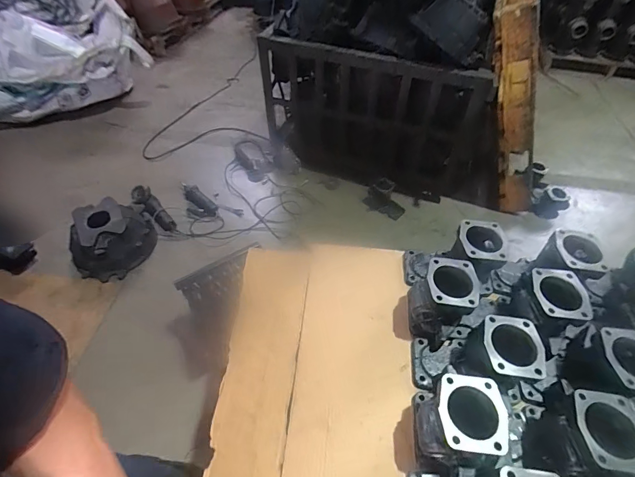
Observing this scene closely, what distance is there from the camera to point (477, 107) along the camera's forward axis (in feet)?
4.89

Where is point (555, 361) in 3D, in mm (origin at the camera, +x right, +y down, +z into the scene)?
(450, 233, 660)

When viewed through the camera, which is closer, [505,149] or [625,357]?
[625,357]

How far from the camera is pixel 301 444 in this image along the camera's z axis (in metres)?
0.58

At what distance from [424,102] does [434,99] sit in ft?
0.13

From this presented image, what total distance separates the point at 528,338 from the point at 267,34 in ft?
4.67

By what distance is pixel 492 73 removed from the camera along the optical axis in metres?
1.34

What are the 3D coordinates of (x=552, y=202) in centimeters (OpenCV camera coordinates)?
(111.6, -17.1, 166.1)

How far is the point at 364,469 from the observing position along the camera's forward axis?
22.03 inches

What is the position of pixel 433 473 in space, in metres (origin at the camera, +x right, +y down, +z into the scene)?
(0.182, 0.367, 0.547)

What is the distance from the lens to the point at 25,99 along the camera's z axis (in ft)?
6.76

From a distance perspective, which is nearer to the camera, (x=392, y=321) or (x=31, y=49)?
(x=392, y=321)

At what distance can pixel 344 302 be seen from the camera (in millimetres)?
756

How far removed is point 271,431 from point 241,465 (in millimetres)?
67

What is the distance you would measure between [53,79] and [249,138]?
3.732 ft

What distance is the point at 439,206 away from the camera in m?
1.70

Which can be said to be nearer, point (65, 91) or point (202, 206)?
point (202, 206)

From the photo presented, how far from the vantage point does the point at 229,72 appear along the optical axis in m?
2.41

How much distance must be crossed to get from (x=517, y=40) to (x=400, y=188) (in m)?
0.83

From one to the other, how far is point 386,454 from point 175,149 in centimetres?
189.8

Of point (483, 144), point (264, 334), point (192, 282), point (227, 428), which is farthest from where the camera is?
point (483, 144)

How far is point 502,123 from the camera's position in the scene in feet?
4.72

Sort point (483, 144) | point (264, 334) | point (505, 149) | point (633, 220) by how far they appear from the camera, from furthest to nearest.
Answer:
1. point (633, 220)
2. point (483, 144)
3. point (505, 149)
4. point (264, 334)
